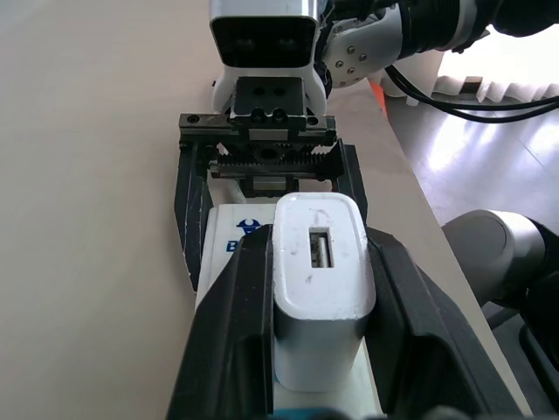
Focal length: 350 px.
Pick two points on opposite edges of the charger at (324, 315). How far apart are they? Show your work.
Real span ≈ 5.3 cm
Endpoints: (324, 192), (324, 392)
Span in pixels = 392 − 192 = 200 px
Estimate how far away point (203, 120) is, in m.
0.16
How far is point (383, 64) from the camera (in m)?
0.26
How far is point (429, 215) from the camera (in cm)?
20.2
